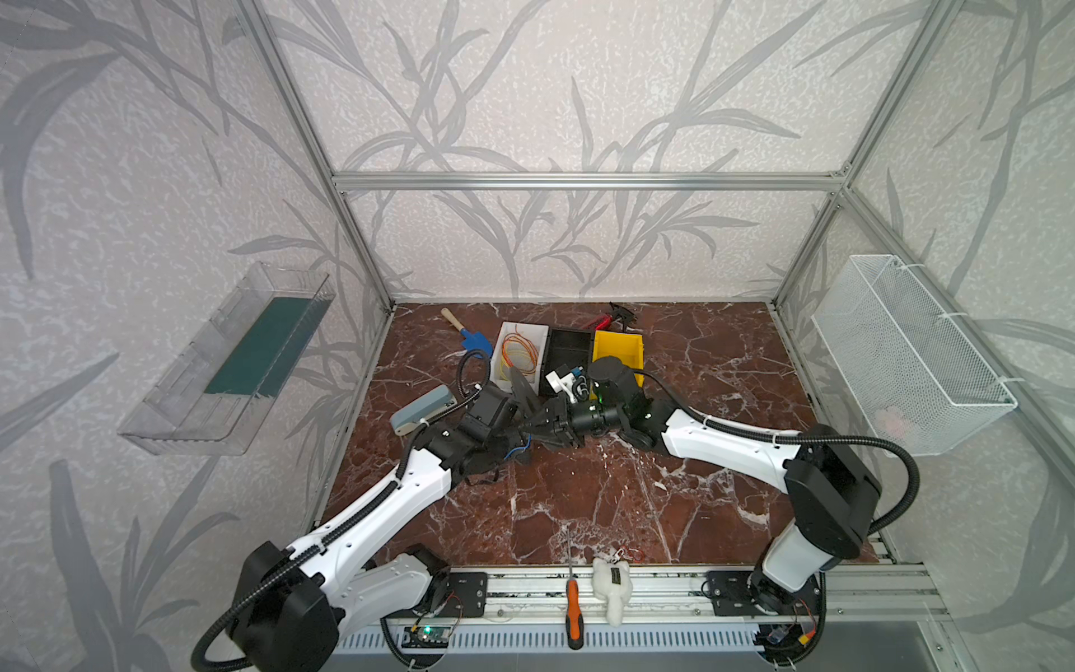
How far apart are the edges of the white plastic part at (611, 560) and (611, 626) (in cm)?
10.1
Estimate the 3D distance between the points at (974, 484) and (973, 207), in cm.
46.6
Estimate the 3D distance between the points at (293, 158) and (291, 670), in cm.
88.4
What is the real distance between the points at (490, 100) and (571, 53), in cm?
18.6
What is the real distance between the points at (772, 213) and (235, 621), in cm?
123.7
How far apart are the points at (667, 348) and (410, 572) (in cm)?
79.5
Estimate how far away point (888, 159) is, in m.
0.868
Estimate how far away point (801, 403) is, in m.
1.024
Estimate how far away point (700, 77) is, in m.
0.824
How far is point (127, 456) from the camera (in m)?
0.541
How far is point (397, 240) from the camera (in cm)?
111.0
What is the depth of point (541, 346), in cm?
103.8
